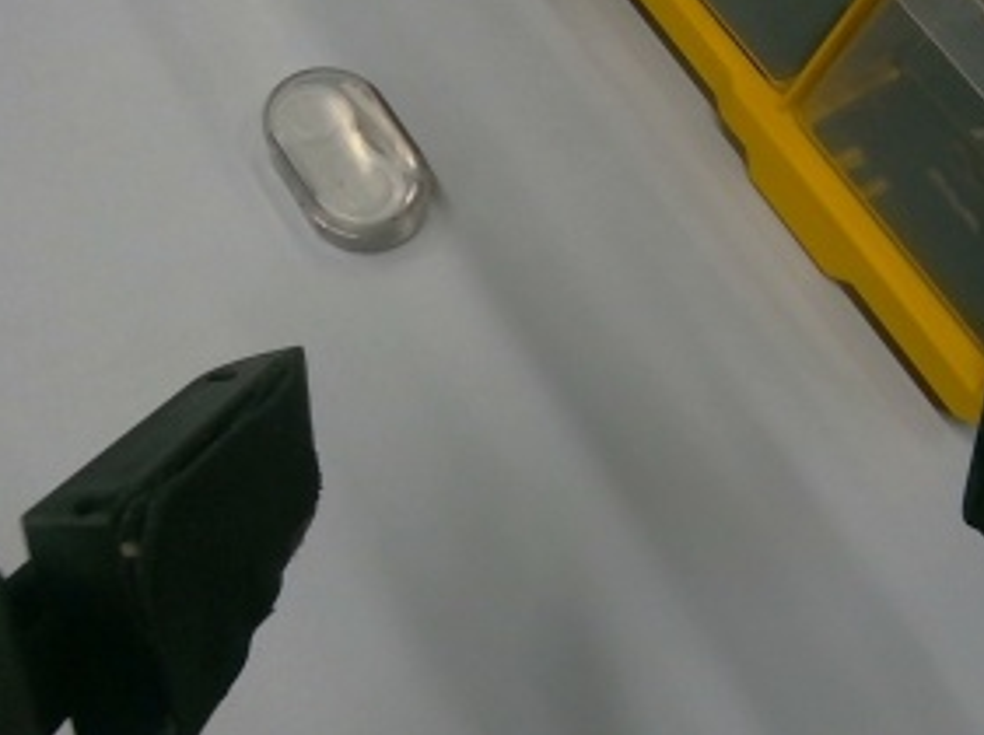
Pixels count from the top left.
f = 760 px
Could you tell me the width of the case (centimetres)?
4.1 centimetres.
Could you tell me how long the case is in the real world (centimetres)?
6.6 centimetres.
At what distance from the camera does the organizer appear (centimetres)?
28.0 centimetres.
